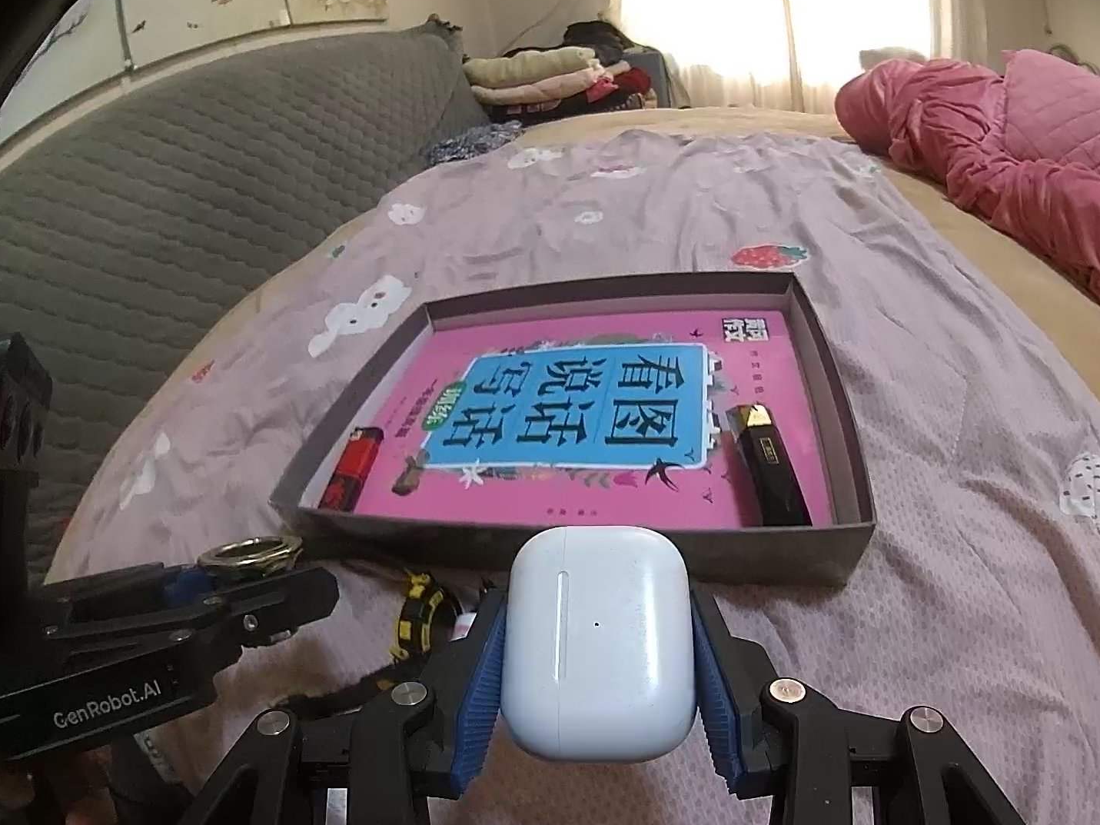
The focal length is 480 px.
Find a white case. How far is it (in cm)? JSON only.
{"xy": [599, 664], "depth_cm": 9.3}
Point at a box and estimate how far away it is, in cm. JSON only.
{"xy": [480, 435], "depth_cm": 27.3}
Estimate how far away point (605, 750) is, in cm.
8.6
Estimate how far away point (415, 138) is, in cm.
106.5
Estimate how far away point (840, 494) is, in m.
0.192
